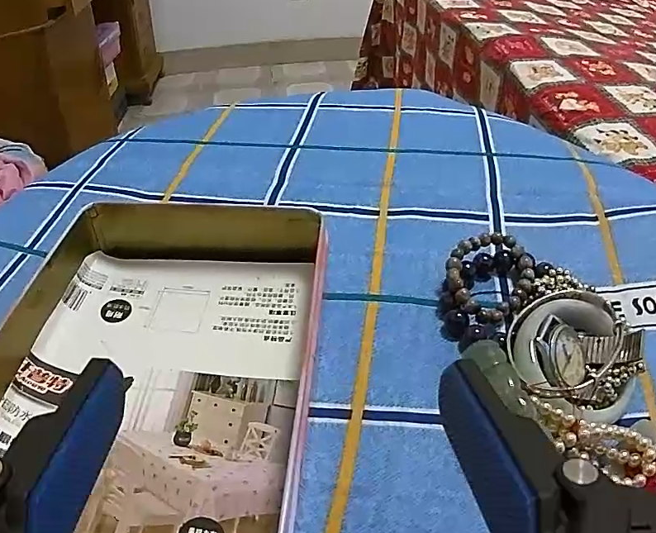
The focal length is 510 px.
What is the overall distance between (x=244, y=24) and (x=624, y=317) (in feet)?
7.257

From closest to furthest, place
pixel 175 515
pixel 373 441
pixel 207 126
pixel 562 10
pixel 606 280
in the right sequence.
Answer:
pixel 175 515
pixel 373 441
pixel 606 280
pixel 207 126
pixel 562 10

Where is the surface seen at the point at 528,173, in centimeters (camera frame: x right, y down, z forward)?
(15.6, -6.9, 36.8)

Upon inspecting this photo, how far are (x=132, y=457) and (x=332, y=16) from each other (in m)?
2.264

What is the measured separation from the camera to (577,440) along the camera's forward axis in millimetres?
198

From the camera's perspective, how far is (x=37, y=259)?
0.997 feet

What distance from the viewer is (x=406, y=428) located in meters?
0.228

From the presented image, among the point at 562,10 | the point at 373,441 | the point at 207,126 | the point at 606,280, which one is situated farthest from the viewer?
the point at 562,10

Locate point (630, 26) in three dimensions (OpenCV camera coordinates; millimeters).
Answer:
(656, -486, 850)

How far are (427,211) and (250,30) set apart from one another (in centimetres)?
209.0

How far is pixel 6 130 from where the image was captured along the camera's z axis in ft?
3.530

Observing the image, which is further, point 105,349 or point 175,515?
point 105,349

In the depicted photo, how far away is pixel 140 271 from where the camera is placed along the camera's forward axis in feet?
0.996

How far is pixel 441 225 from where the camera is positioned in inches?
13.22

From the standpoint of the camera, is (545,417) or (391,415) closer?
(545,417)

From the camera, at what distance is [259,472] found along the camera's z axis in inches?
8.25

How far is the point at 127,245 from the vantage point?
30.8 centimetres

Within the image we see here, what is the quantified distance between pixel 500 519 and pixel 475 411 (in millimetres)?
24

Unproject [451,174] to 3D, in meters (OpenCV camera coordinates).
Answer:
(0.094, -0.068, 0.373)

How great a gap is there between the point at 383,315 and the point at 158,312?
128mm

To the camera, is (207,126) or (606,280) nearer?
(606,280)

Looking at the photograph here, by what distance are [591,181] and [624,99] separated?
27.2 centimetres

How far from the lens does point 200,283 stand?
0.295 metres
